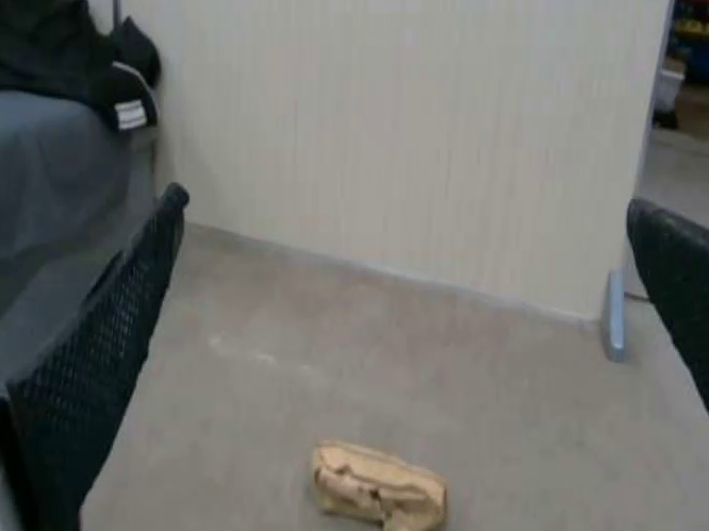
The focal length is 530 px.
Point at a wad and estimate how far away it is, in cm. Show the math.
Position in the image: (379, 490)
Edges: (311, 463), (445, 519)
Span in pixels = √((445 − 311)² + (519 − 463)²) = 145 px
Real span ≈ 18.4 cm
Distance from the camera = focal length × real span ÷ span in pixels = 530 × 18.4 ÷ 145 = 67.3 cm
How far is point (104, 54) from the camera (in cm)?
124.9
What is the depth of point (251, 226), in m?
1.37
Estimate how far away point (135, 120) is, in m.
1.20
